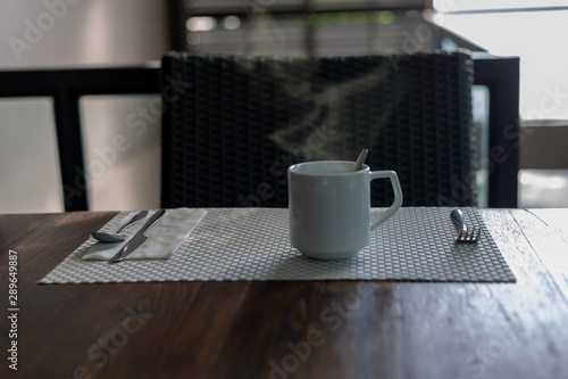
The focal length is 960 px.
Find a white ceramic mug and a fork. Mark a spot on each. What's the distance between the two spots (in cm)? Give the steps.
White ceramic mug: pixel (334, 207), depth ≈ 89.5 cm
Fork: pixel (464, 228), depth ≈ 97.4 cm
Offset across the image ≈ 13.7 cm
Depth offset = 97.4 − 89.5 = 7.9 cm
Straight-line distance = √(offset across the image² + depth offset²) = √(13.7² + 7.9²) = 15.8 cm
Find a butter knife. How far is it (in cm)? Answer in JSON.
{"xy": [138, 238], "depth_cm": 98.1}
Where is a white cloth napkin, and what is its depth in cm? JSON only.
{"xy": [156, 236], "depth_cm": 99.2}
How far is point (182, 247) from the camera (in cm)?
95.8
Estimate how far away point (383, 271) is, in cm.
87.4
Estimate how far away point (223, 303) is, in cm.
82.2
